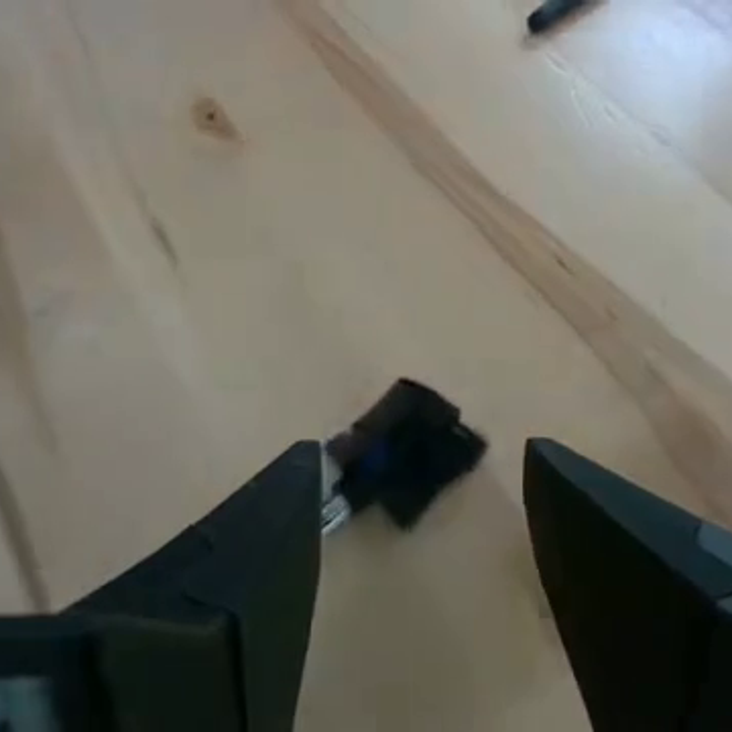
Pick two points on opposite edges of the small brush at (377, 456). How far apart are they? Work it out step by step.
Real size ≈ 2.2 cm
Edge pixels: (350, 428), (427, 507)
Size in pixels = √((427 - 350)² + (507 - 428)²) = 110 px
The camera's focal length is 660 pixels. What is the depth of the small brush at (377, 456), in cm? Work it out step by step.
Depth = focal length × real size / size in pixels = 660 × 2.2 / 110 = 13.2 cm
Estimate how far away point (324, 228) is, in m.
0.159
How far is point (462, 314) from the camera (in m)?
0.147
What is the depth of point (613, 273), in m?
0.150
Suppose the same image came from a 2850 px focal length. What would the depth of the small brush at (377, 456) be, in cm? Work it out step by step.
Depth = focal length × real size / size in pixels = 2850 × 2.2 / 110 = 57.0 cm
